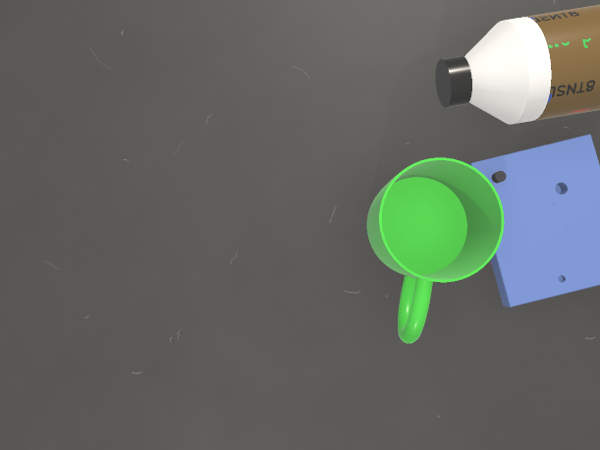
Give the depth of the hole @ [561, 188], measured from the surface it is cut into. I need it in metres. About 0.009 metres.
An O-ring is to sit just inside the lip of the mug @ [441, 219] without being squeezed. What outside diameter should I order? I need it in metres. About 0.068 metres.
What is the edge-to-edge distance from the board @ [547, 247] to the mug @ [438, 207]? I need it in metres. About 0.007 metres.
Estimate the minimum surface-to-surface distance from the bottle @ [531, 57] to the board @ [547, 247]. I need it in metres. About 0.016 metres.
